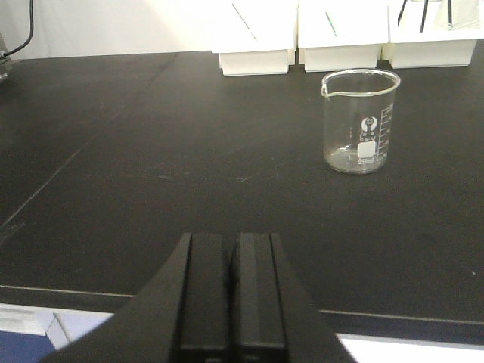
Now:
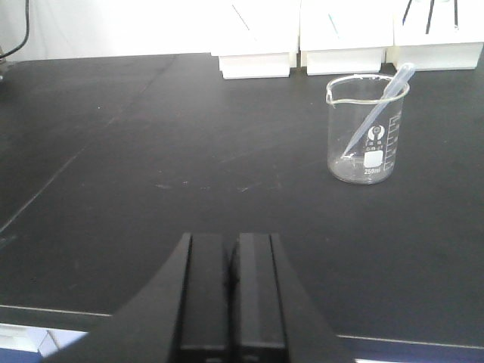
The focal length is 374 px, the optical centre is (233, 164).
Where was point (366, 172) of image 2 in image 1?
[360, 162]
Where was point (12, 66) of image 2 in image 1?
[16, 64]
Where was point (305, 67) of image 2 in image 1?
[303, 64]
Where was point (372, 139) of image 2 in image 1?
[365, 130]
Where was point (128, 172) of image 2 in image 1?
[131, 164]
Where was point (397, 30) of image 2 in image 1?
[392, 28]
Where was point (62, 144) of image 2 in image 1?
[67, 138]
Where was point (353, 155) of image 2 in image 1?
[348, 147]
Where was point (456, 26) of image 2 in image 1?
[450, 24]
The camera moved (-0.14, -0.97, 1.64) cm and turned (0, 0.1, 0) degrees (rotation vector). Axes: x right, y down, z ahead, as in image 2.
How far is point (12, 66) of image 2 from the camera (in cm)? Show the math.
Match in image 1: (16, 64)
Lens distortion: small
With the camera's turn undone = (16, 64) rotated by (0, -0.1, 0) degrees = (15, 64)
Shift in x = 15 - 12 = 3 px, too small to triangulate
Depth by eye: about 100.9 cm
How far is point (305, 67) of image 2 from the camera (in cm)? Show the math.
Match in image 1: (303, 64)
Lens distortion: small
With the camera's turn undone = (303, 64) rotated by (0, -0.1, 0) degrees = (302, 64)
Shift in x = 302 - 305 = -3 px, too small to triangulate
Depth by eye: about 75.7 cm
